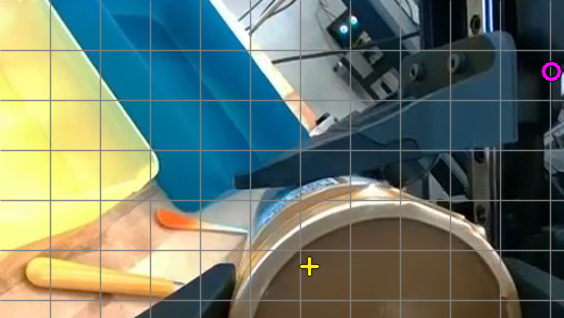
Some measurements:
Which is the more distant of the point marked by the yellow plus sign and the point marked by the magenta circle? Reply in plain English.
The point marked by the magenta circle is more distant.
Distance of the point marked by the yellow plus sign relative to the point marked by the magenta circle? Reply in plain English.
3.7 inches
